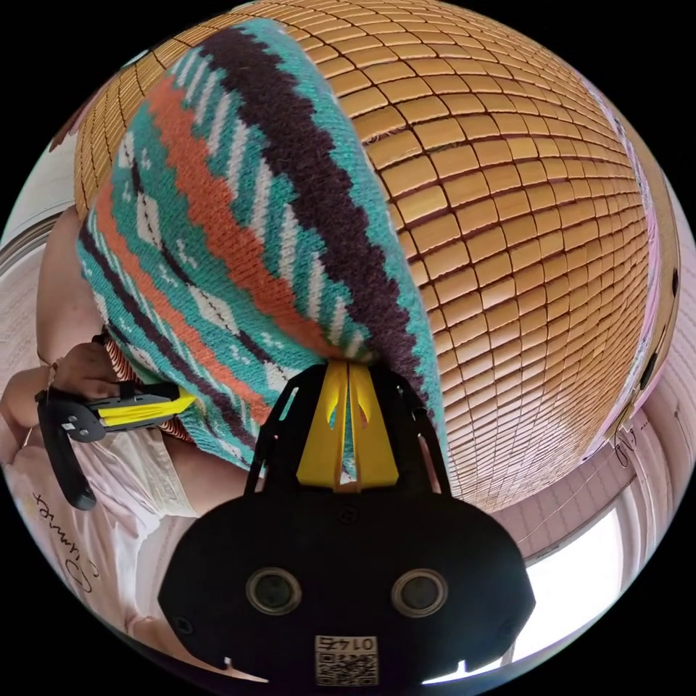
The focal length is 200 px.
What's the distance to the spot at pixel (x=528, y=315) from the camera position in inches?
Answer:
Around 6.2 inches.
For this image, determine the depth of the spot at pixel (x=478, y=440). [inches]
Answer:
Somewhere near 9.8 inches.
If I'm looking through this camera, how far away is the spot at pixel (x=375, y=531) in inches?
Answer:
It's 1.6 inches away.
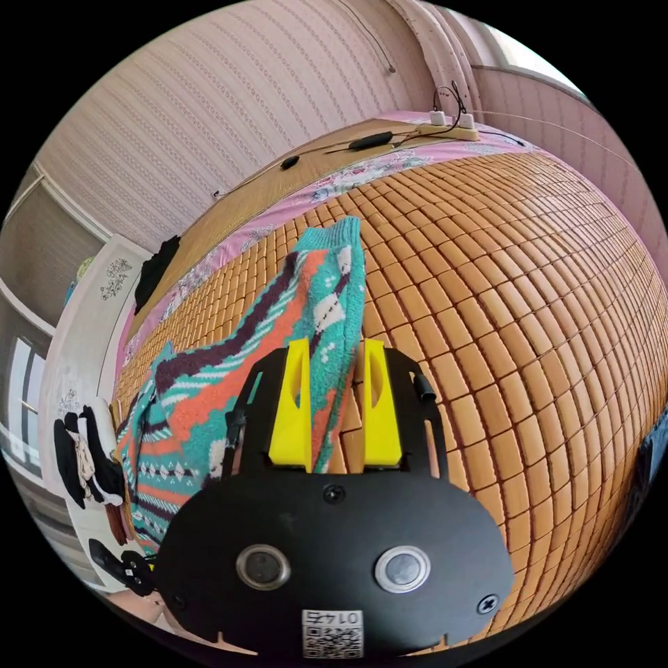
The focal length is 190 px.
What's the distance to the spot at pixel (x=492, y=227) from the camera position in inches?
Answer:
Around 6.9 inches.
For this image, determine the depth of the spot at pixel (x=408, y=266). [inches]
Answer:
Somewhere near 8.1 inches.
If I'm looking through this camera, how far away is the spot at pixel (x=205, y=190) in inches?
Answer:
It's 36.0 inches away.
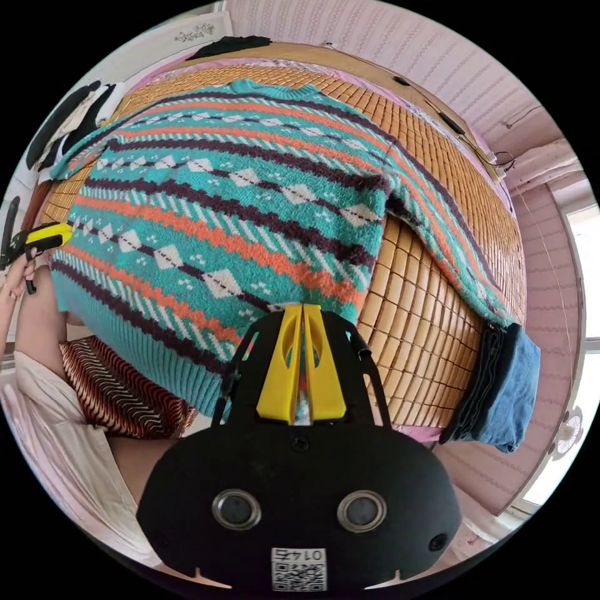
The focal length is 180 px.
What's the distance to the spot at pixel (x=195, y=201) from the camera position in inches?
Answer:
Around 6.4 inches.
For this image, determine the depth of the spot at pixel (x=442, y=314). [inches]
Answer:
Somewhere near 9.0 inches.
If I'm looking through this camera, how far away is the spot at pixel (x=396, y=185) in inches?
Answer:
It's 7.1 inches away.
